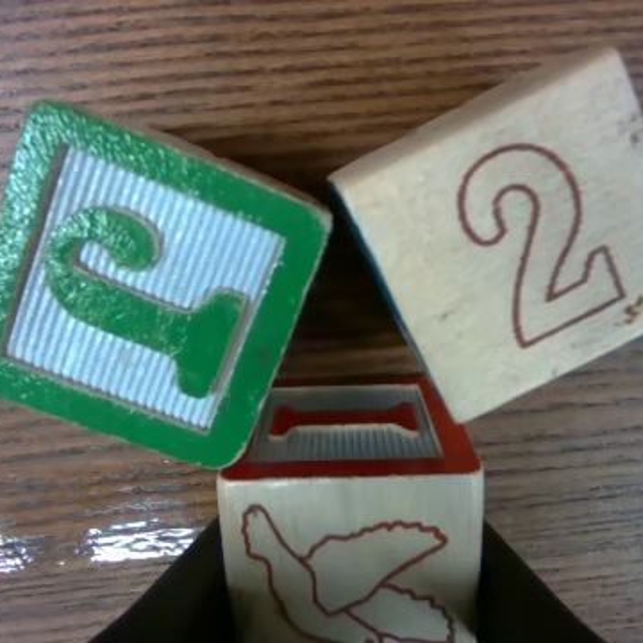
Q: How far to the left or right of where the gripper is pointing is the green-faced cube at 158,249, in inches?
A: left 0.7
